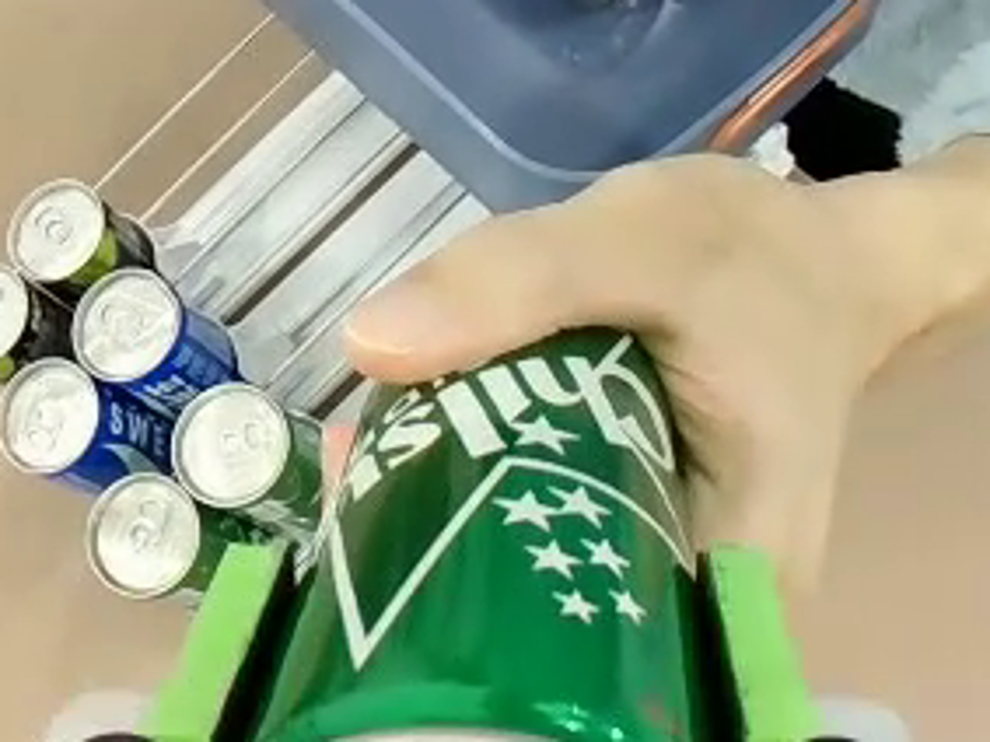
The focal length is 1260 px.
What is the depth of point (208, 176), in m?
0.719
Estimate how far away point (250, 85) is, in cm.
73.4
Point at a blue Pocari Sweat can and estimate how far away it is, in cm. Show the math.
Location: (75, 432)
Opposite edges: (61, 476), (104, 388)
Size in the image = sqrt((104 - 61)^2 + (476 - 388)^2) = 98 px
Real size ≈ 4.3 cm
Distance = focal length * real size / size in the image = 1260 * 4.3 / 98 = 55.3 cm
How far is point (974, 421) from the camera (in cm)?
59.1
